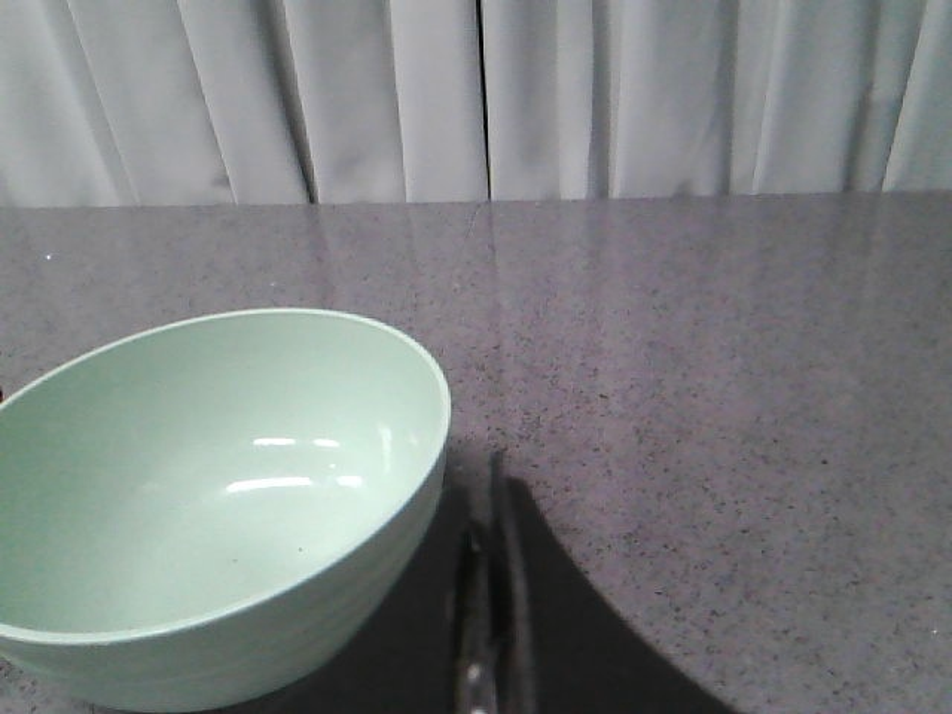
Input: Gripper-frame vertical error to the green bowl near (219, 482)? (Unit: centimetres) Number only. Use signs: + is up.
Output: -13.0
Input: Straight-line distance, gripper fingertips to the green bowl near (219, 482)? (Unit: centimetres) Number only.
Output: 29.6
